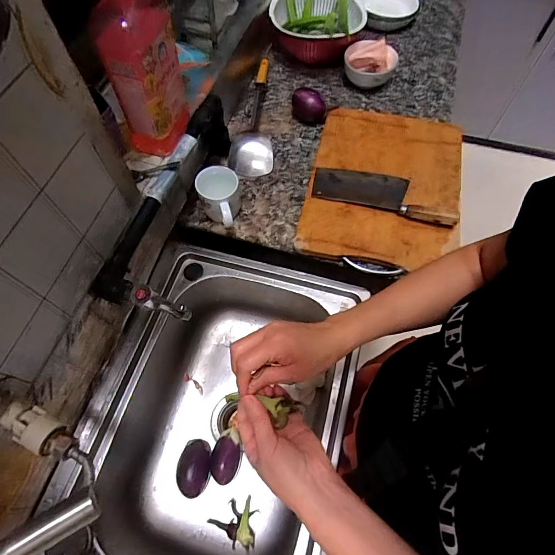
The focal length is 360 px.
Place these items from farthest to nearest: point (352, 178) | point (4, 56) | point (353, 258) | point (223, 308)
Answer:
point (223, 308)
point (352, 178)
point (353, 258)
point (4, 56)

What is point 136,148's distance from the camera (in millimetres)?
628

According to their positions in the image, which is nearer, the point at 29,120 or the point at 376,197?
the point at 29,120

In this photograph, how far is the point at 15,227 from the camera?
36.8 centimetres

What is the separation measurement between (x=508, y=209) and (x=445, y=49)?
44.61 inches

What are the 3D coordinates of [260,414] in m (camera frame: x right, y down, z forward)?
(-0.016, 0.131, 0.343)

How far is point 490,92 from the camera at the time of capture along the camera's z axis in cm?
148.8

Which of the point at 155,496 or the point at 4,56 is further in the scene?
the point at 155,496

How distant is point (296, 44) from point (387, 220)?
478 millimetres

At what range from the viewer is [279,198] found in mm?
725

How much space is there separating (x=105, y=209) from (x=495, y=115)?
1718 millimetres

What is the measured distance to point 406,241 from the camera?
655mm

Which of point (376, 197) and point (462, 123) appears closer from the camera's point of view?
point (376, 197)

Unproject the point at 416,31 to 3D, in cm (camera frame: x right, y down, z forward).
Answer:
(37.3, -66.1, 96.6)

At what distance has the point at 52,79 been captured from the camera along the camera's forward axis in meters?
0.37

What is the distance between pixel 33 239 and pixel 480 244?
494 mm

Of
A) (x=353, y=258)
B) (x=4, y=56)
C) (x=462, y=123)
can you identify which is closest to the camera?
(x=4, y=56)

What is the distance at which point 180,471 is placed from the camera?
2.174 feet

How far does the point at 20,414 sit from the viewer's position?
1.231ft

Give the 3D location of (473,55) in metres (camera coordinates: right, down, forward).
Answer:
(0.733, -0.832, 1.350)

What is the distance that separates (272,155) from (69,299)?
514 mm

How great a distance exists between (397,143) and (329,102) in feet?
0.69

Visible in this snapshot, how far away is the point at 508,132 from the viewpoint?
1.61m
